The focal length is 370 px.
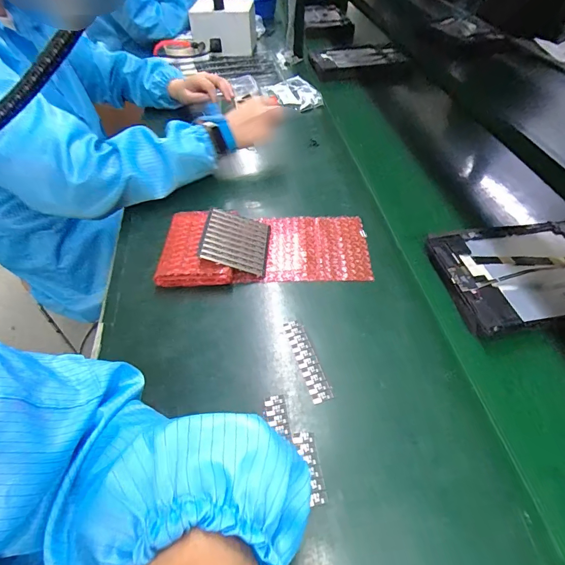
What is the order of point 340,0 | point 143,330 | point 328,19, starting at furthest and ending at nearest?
point 340,0 → point 328,19 → point 143,330

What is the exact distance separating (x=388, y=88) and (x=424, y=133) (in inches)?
9.49

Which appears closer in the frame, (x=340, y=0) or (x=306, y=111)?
(x=306, y=111)

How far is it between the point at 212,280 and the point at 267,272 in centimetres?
6.9

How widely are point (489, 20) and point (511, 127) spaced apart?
31.3 cm

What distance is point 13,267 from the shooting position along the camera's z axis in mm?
737

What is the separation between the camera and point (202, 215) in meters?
0.507

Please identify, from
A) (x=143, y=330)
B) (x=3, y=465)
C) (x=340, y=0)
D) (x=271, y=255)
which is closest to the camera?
(x=3, y=465)

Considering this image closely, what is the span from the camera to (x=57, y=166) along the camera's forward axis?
503mm

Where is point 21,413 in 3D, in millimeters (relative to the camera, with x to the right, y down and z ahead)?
(-156, 78, 220)

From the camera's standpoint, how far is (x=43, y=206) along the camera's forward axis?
22.03 inches

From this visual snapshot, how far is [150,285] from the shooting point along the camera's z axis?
46.8 cm

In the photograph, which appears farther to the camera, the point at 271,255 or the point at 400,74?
the point at 400,74

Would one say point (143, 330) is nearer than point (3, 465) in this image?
No

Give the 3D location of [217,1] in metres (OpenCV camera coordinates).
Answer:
(-0.170, -0.730, 0.954)

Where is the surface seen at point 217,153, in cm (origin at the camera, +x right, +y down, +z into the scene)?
(-10.2, -20.3, 57.6)

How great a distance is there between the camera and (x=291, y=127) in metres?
0.719

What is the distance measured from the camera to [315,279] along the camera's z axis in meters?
0.459

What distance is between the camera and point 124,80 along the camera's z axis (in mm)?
752

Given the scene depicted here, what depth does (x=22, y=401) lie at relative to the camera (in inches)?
8.81

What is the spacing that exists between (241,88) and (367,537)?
82.5 cm

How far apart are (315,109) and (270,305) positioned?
0.504 metres

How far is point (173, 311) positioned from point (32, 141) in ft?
0.997
